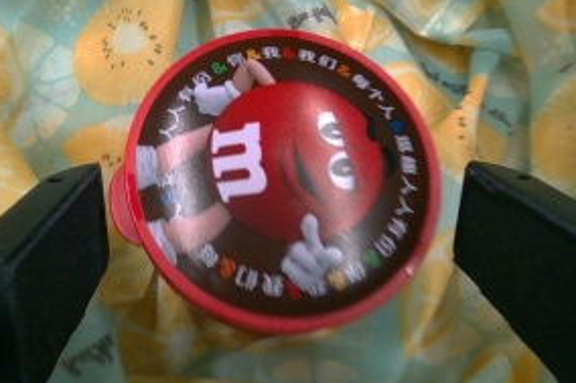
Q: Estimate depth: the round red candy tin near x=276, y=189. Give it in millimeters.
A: Estimated at 112 millimeters.
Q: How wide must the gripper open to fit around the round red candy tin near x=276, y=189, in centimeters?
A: Something like 7.4 centimeters.
